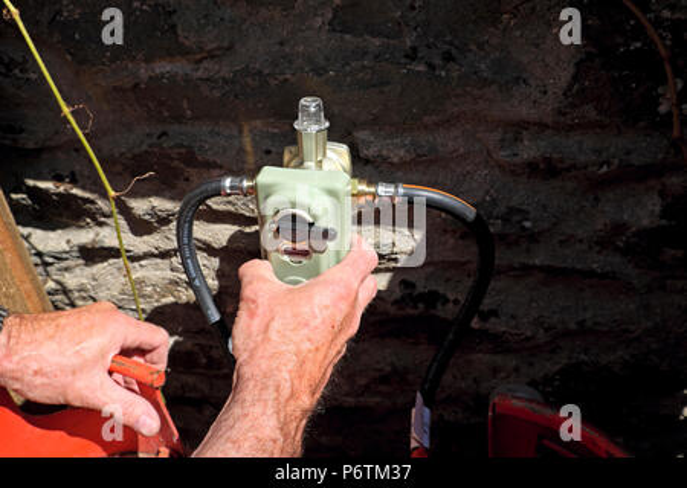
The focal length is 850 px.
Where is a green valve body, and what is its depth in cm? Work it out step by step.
Pixel: (306, 202)
Opposite edges: (296, 284), (318, 98)
Size in the image = √((318 - 296)² + (284 - 98)²) = 187 px
Actual size ≈ 15.5 cm
Depth = focal length · actual size / size in the image = 850 · 15.5 / 187 = 70.5 cm
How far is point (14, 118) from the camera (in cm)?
87.9
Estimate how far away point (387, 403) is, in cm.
104.2
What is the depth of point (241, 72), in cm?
82.7
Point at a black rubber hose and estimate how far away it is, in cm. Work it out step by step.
Pixel: (475, 285)
Opposite edges: (431, 407), (458, 199)
Size in the image = √((458 - 431)² + (407 - 199)²) = 210 px
Actual size ≈ 20.2 cm
Depth = focal length · actual size / size in the image = 850 · 20.2 / 210 = 81.8 cm
